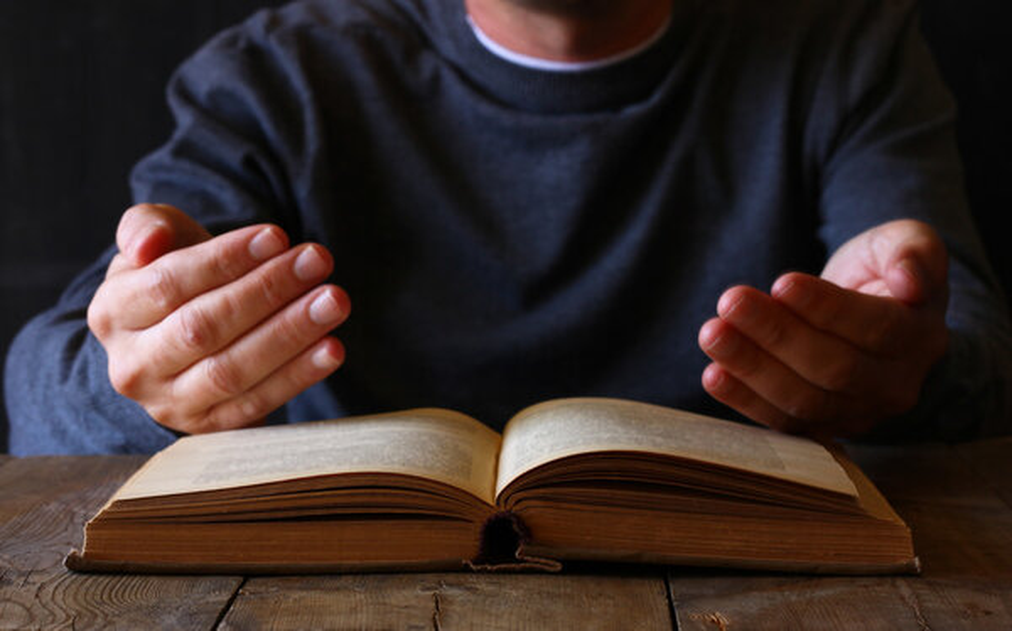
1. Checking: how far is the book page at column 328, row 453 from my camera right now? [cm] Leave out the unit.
51.7
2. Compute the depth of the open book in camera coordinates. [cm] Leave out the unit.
49.4
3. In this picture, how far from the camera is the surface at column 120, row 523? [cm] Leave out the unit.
49.1
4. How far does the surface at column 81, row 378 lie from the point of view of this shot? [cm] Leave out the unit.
68.0
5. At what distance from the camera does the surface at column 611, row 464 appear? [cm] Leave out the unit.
49.5
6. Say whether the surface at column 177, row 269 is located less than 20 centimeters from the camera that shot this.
nope
